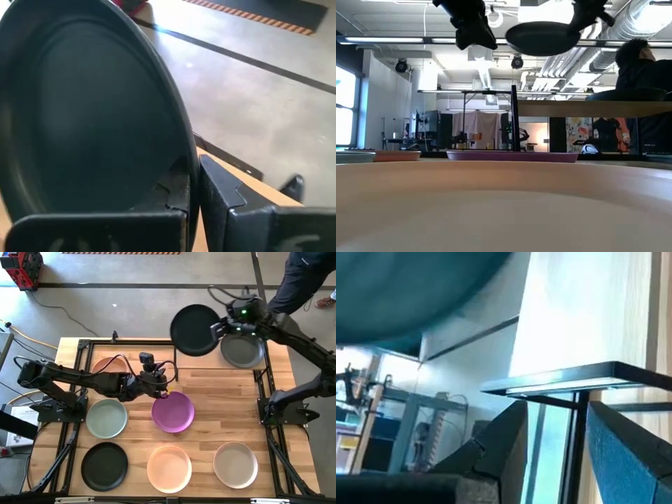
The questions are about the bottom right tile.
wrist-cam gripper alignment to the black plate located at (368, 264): Left 12.7 cm, then up 4.5 cm
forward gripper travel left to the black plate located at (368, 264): 13.1 cm
